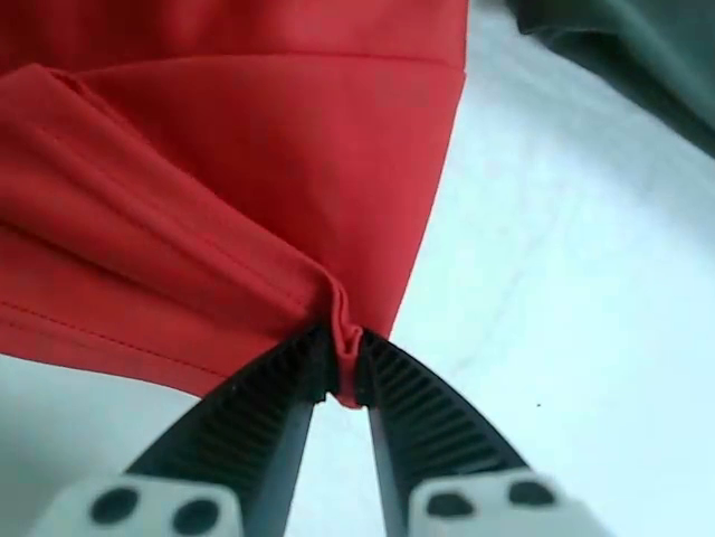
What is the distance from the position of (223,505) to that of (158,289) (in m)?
0.08

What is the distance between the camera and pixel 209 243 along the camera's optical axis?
0.428ft

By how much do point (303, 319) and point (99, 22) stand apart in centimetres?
8.9

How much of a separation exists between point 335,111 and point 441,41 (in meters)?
0.04

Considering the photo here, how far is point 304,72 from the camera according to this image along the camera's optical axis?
0.13m

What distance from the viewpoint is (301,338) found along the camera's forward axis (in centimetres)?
12.6

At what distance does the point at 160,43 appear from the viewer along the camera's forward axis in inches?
4.88

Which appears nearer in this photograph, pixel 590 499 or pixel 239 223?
pixel 239 223

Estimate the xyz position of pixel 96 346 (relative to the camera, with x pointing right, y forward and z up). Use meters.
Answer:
(-0.074, 0.137, -0.021)

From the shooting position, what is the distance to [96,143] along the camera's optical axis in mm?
123

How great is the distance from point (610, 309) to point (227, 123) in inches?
5.32

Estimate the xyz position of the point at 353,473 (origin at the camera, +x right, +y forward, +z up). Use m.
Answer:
(-0.005, 0.170, -0.069)

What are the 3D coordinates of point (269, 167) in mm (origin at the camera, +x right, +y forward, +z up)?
(-26, 130, 26)

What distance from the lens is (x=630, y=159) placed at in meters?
0.16

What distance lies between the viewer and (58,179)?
0.12 m

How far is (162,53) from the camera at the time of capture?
12.5 centimetres

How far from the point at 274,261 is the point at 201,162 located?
0.03 m

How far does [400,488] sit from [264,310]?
70 mm

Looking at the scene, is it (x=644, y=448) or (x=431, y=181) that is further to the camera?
(x=644, y=448)

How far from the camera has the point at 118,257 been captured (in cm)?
12.9

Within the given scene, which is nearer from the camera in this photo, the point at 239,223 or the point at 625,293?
the point at 239,223
